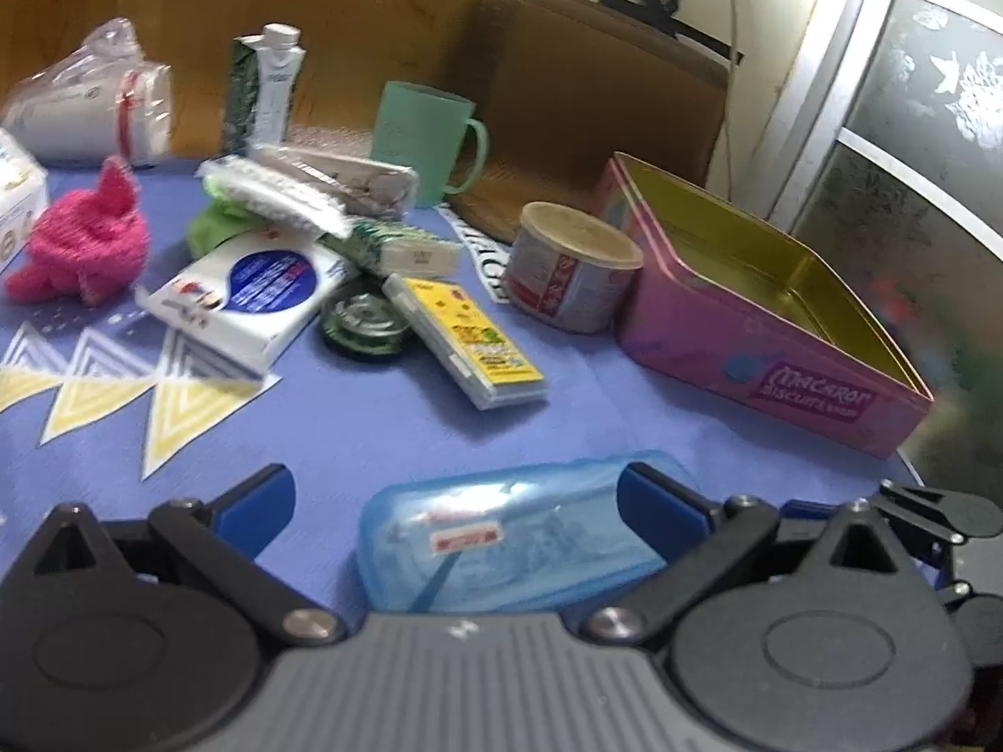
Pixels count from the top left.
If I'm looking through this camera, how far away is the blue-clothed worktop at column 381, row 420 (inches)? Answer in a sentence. From where the picture was taken, the blue-clothed worktop at column 381, row 420 is about 8.7 inches away.
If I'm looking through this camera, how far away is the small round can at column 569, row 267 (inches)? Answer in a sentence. From where the picture was taken, the small round can at column 569, row 267 is about 12.0 inches away.
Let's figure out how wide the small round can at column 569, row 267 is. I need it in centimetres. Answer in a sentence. To grasp the small round can at column 569, row 267, the gripper must open about 7.9 centimetres.
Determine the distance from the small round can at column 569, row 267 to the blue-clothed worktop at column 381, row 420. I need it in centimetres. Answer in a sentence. The distance from the small round can at column 569, row 267 to the blue-clothed worktop at column 381, row 420 is 15.2 centimetres.
